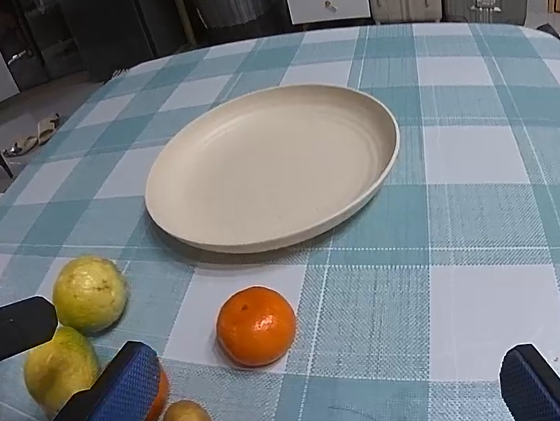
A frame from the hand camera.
Should the yellow-green fruit at (91, 286) be slid right or left to be centred horizontally, assuming the camera doesn't move?
Answer:
Right
So to get the round cream plate at (278, 164) to the yellow-green fruit at (91, 286), are we moving it closer to the camera or farther from the camera?
Answer:
Closer
Is the width of the round orange at (256, 320) small enough for fingers that open to 10 centimetres? Return a boolean.
Answer:
True
What horizontal direction, left or right, takes the round cream plate at (278, 164) to the yellow-green fruit at (91, 286) in this picture?
Answer:
Left
The round cream plate at (278, 164) is the goal: which vertical direction on screen gets the round orange at (256, 320) there?
Answer:
Up
For the round orange at (256, 320), the stationary target, which direction must the yellow-green fruit at (91, 286) be moved horizontally in the image?
Answer:
Right
